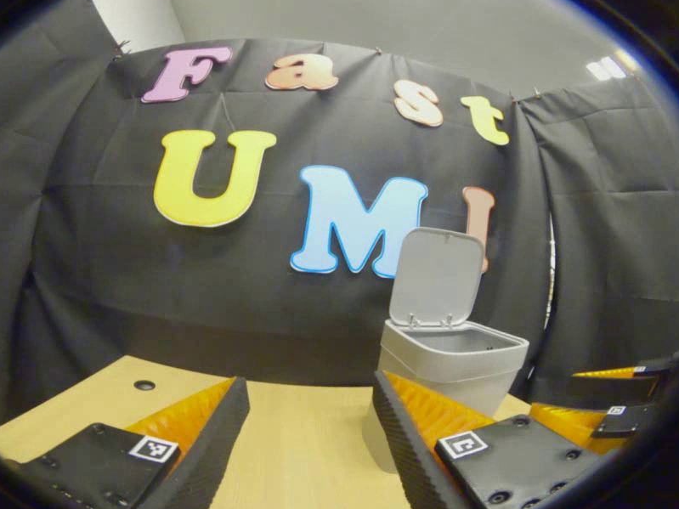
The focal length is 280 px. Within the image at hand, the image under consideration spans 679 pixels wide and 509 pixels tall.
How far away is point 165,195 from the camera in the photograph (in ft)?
1.851

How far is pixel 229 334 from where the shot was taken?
61.5 centimetres

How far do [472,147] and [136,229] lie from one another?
103.6 cm

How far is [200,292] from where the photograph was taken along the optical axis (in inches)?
23.53

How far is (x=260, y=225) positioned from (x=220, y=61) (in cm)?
63.4

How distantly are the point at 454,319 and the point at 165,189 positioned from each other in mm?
742

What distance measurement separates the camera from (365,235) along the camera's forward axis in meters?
0.656

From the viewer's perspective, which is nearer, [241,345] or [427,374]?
[427,374]

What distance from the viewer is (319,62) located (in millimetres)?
648

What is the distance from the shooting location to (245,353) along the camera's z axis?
62.5 centimetres

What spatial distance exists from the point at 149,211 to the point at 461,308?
0.772 meters

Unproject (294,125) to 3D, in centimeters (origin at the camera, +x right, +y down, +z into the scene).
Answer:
(-10.8, -38.8, 63.7)

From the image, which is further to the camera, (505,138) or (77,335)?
(505,138)

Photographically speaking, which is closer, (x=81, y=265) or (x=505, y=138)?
(x=81, y=265)

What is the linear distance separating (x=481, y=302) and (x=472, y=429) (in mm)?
776

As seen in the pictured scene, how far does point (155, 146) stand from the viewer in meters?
0.562

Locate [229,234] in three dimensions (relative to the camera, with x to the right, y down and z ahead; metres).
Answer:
(-0.263, -0.054, 0.610)

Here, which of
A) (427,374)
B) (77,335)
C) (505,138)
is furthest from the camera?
(505,138)

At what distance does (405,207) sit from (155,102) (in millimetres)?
812

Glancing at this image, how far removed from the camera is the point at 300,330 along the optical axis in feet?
2.154

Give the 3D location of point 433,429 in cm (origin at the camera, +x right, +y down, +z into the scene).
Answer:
(4.0, 7.6, 8.1)

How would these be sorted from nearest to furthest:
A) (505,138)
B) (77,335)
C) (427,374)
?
(427,374)
(77,335)
(505,138)

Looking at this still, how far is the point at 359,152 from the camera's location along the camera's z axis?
2.211 ft
